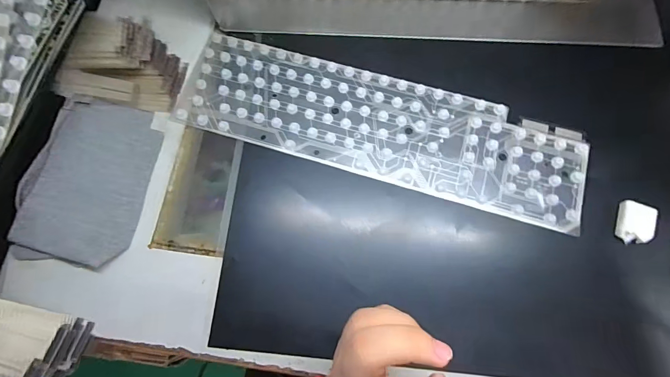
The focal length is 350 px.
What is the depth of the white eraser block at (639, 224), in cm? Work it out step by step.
Endpoints: (627, 199), (627, 244)
Real size ≈ 4.0 cm
Size in the image = 244 - 199 = 45 px
Depth = focal length × real size / size in the image = 350 × 4.0 / 45 = 31.1 cm
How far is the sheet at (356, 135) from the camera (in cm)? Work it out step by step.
Endpoints: (192, 70), (583, 184)
Real size ≈ 40.6 cm
Size in the image = √((583 - 192)² + (184 - 70)²) = 407 px
Depth = focal length × real size / size in the image = 350 × 40.6 / 407 = 34.9 cm
